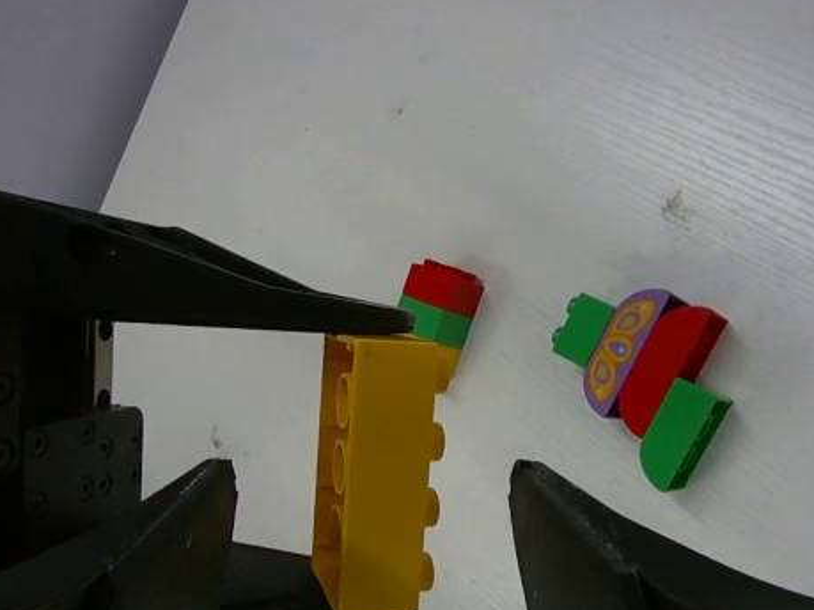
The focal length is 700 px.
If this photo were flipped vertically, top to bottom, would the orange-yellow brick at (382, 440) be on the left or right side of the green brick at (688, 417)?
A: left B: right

A

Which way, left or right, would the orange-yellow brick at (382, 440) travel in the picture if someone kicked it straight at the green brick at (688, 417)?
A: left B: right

B

